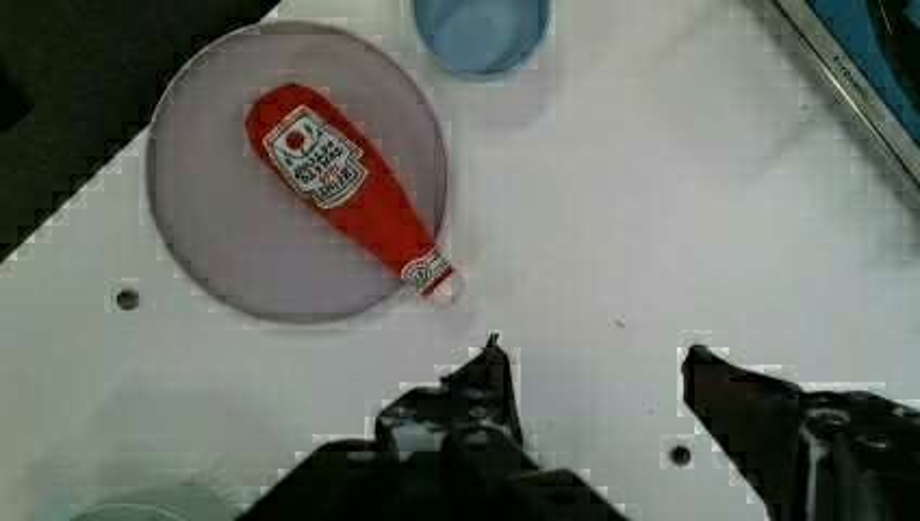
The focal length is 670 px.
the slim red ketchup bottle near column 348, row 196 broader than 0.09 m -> Nope.
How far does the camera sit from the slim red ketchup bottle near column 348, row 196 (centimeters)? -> 50.9 cm.
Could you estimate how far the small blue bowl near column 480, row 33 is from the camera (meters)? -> 0.546 m.
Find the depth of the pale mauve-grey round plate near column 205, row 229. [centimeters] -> 52.4 cm.
